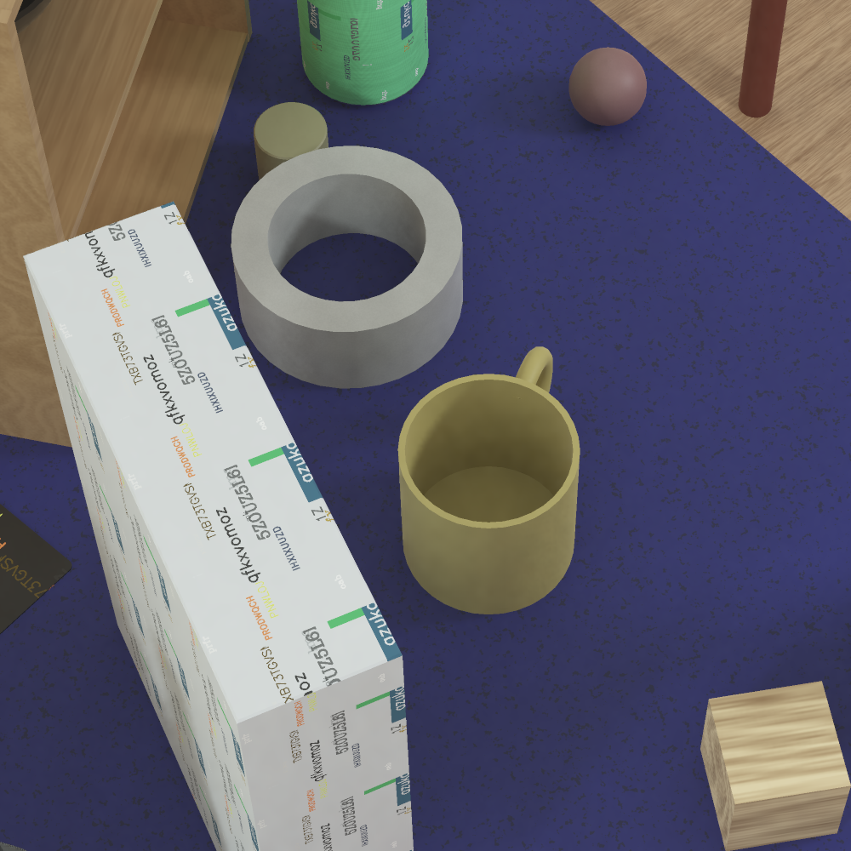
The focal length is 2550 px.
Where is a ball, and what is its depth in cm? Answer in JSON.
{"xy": [608, 86], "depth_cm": 128.5}
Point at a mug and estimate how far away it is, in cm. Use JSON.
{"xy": [490, 476], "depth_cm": 119.9}
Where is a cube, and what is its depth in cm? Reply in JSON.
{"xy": [774, 766], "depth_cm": 106.8}
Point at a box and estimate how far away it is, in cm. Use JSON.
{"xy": [222, 551], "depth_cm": 85.6}
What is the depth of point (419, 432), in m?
1.146
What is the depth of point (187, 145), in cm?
130.6
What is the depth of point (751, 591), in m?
1.169
